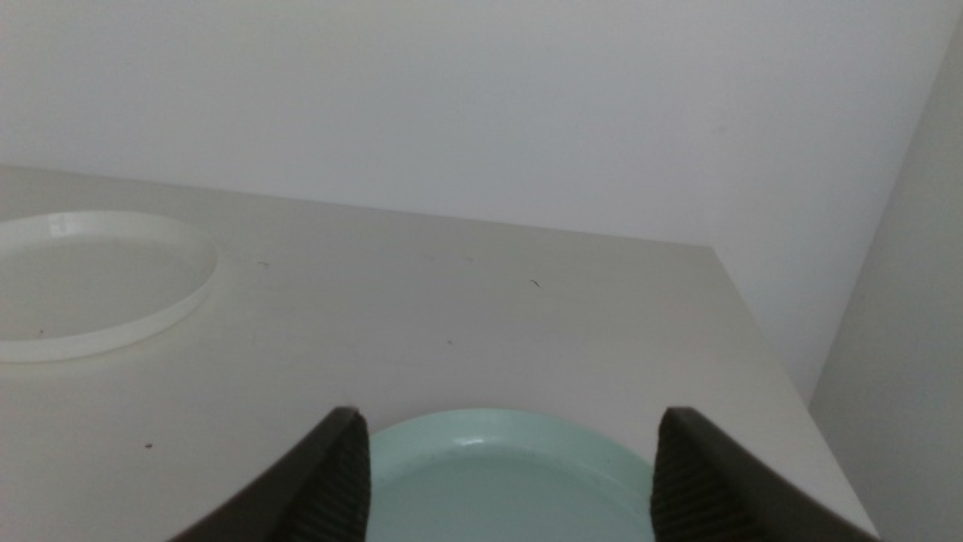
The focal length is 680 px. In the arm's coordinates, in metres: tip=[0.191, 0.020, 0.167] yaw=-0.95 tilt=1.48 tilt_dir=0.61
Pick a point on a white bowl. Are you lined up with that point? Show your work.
White bowl: at (91, 286)
Where the gripper would land if lowered straight down: below the picture
Gap right in the picture ~ -0.262 m
Gap up in the picture ~ 0.325 m
Picture right, in the arm's axes = (cos(yaw), sin(yaw)) = (cos(-0.95), sin(-0.95)) = (0.582, -0.813)
Picture up, in the arm's axes = (-sin(yaw), cos(yaw)) = (0.813, 0.582)
Move = gap right * picture right + gap up * picture up = -0.262 * (0.582, -0.813) + 0.325 * (0.813, 0.582) = (0.112, 0.402) m
Target = tip + move = (0.191, 0.020) + (0.112, 0.402) = (0.303, 0.422) m
Distance to move = sqrt(0.112**2 + 0.402**2) = 0.417 m
Lined up (within 0.02 m)? 0.417 >= 0.02, so no
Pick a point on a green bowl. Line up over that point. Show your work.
Green bowl: at (512, 482)
Where the gripper would land if lowered straight down: below the picture
Gap right in the picture ~ 0.024 m
Gap up in the picture ~ 0.168 m
Picture right, in the arm's axes = (cos(yaw), sin(yaw)) = (cos(-0.95), sin(-0.95)) = (0.582, -0.813)
Picture up, in the arm's axes = (-sin(yaw), cos(yaw)) = (0.813, 0.582)
Move = gap right * picture right + gap up * picture up = 0.024 * (0.582, -0.813) + 0.168 * (0.813, 0.582) = (0.151, 0.078) m
Target = tip + move = (0.191, 0.020) + (0.151, 0.078) = (0.342, 0.098) m
Distance to move = sqrt(0.151**2 + 0.078**2) = 0.170 m
Lined up to begin with (within 0.02 m)? 0.170 >= 0.02, so no
